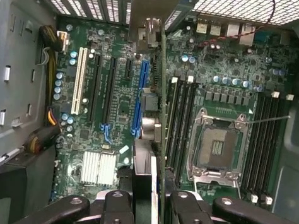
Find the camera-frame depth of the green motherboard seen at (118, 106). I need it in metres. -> 0.332 m.
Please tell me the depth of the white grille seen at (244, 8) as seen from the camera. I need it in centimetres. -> 26.2 cm.
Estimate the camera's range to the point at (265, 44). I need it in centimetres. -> 34.5 cm.
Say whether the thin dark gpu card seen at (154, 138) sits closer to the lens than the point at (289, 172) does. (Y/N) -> Y.
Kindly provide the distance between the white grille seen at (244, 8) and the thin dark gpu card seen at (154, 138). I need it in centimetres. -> 20.3 cm.
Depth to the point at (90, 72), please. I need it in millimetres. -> 322 mm.
